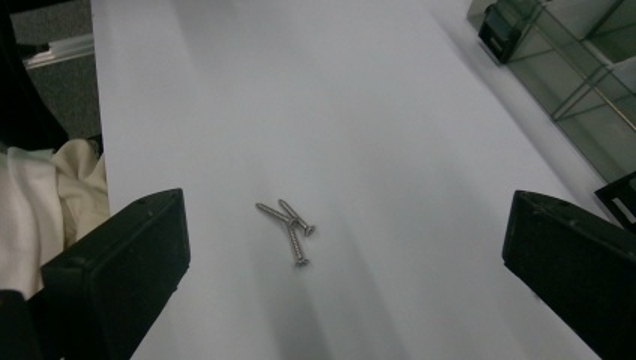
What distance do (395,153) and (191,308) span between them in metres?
0.130

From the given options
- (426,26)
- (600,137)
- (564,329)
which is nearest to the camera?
(564,329)

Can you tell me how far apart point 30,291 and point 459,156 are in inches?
10.10

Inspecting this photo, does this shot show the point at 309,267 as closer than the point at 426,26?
Yes

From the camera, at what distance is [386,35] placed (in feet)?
0.735

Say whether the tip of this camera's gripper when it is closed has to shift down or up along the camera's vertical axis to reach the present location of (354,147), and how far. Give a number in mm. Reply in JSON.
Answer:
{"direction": "up", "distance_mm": 27}

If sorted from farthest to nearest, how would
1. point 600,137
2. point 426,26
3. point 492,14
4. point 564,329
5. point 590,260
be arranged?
1. point 426,26
2. point 492,14
3. point 600,137
4. point 564,329
5. point 590,260

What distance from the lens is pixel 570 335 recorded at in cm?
14.1

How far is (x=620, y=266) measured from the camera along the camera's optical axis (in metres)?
0.060

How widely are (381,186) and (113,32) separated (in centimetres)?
21.8

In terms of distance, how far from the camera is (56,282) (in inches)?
2.03

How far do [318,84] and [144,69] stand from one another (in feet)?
0.381

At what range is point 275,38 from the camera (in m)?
0.224

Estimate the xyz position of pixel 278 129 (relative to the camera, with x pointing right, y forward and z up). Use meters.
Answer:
(-0.022, 0.191, 0.030)

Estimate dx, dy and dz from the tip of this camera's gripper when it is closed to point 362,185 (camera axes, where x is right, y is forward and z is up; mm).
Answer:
(15, 62, 6)

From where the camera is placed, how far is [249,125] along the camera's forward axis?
19.3cm

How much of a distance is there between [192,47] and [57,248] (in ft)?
0.522

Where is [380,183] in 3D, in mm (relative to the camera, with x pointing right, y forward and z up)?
(34, 174, -2)

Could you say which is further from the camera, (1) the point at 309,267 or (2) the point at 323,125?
(2) the point at 323,125

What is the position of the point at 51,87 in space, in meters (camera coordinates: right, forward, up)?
(-0.786, 0.958, 0.276)

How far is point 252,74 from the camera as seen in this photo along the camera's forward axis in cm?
21.0

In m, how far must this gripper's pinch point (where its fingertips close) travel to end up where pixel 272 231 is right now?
0.063

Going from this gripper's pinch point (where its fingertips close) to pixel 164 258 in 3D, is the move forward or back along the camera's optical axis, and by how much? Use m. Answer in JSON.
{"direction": "back", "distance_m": 0.038}

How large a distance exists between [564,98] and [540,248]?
0.467 ft

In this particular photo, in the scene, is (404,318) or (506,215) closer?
(404,318)

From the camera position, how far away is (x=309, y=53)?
0.714 feet

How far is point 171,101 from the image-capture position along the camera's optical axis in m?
0.202
